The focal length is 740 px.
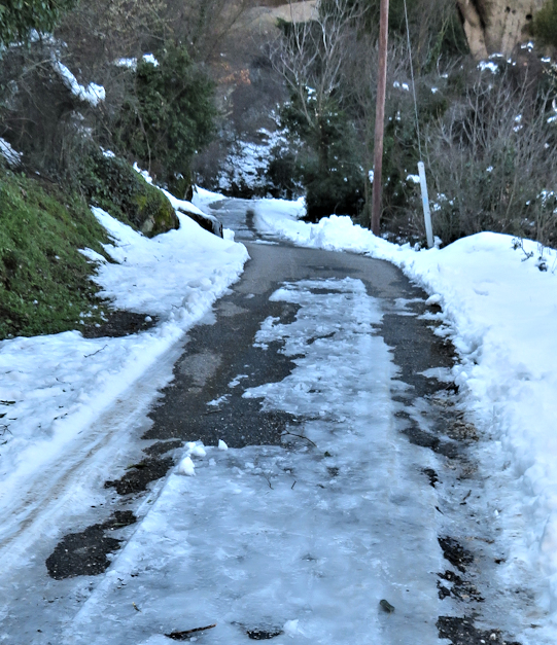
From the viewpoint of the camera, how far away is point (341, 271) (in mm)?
11981

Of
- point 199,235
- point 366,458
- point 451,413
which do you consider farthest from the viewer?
point 199,235

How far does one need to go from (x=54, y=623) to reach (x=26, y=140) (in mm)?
10230

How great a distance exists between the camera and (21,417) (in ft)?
16.8

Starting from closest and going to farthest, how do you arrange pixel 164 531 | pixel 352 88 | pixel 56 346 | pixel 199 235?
pixel 164 531 < pixel 56 346 < pixel 199 235 < pixel 352 88

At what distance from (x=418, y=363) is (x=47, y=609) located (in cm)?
424

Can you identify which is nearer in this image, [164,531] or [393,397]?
[164,531]

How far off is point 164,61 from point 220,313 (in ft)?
55.1

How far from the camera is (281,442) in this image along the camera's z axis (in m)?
4.86

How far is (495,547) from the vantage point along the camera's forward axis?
363 cm

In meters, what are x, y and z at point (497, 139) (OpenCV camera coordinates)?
(4.03, -3.36, 13.66)

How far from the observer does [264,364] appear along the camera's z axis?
21.5 ft

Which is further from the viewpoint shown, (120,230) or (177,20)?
(177,20)

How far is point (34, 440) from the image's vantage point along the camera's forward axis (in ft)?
15.4

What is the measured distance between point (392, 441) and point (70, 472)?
204cm

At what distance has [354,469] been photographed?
444 centimetres

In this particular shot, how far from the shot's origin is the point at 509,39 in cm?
3979

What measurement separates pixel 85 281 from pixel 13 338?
109 inches

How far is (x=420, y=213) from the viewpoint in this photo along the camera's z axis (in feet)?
55.1

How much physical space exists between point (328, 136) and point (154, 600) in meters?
25.5

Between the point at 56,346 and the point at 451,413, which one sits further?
the point at 56,346

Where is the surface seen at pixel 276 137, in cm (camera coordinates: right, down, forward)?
(-12, -1192, 4807)

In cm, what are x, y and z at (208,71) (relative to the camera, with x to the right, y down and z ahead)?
(-245, -879, 2624)
